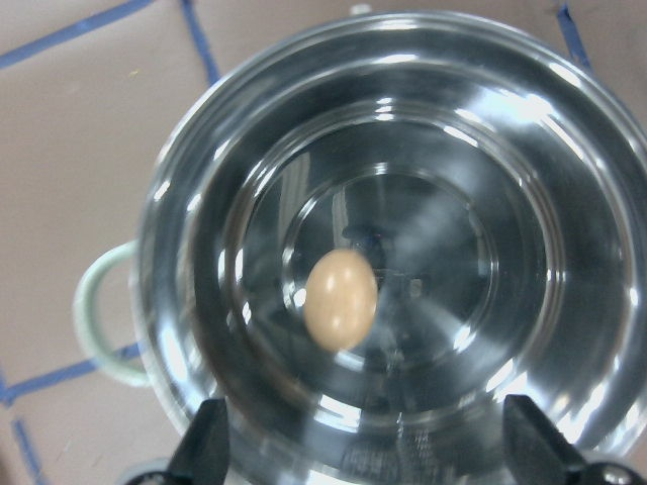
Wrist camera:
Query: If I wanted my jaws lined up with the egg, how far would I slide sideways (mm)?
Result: 8 to the left
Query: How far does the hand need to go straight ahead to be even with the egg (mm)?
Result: 122
